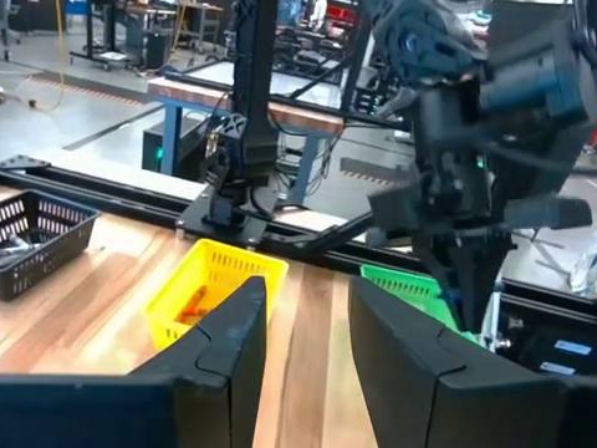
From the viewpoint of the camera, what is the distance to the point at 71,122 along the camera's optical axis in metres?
3.473

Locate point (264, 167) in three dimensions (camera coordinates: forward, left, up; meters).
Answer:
(0.562, 0.049, 0.079)

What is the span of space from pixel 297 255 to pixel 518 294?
1.110ft

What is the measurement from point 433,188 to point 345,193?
2.927m

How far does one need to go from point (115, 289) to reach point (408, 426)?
1.490 feet

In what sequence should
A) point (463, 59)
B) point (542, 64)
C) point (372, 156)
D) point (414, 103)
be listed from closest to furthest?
point (542, 64), point (463, 59), point (414, 103), point (372, 156)

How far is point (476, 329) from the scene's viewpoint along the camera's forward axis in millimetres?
344

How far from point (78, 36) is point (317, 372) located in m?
6.617

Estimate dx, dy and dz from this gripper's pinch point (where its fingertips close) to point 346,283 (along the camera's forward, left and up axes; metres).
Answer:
(0.470, -0.064, -0.064)

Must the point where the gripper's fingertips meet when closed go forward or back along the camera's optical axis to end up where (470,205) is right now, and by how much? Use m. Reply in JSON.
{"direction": "forward", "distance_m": 0.210}

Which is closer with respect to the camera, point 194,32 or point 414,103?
point 414,103

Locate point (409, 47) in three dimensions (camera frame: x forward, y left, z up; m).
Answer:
(0.341, -0.092, 0.147)

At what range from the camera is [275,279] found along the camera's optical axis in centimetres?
47.9

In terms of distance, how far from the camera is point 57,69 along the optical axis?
483.3cm

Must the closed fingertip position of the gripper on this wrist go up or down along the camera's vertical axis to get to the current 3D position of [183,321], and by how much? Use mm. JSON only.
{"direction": "down", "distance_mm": 86}

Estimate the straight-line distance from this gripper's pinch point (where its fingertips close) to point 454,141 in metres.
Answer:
0.267

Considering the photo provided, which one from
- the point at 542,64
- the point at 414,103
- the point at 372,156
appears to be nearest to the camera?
the point at 542,64

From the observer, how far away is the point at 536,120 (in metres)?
0.311

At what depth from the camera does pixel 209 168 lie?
1.930 feet

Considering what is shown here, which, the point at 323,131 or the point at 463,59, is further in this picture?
the point at 323,131

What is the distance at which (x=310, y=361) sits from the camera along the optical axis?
1.410ft

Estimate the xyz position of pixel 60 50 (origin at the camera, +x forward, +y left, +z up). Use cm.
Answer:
(511.9, 315.4, 229.8)

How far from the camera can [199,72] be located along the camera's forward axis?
187.8 cm

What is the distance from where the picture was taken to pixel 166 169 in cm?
171.4

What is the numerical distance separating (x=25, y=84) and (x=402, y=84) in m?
5.062

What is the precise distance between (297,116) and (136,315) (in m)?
1.154
